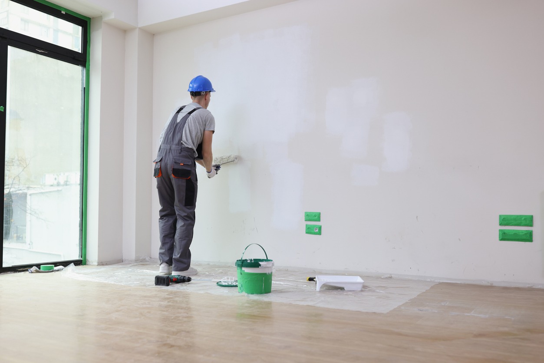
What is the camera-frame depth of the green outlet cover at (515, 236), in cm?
304.9
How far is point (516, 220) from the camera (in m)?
3.06
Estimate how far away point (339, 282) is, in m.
2.82
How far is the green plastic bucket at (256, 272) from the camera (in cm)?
268.9
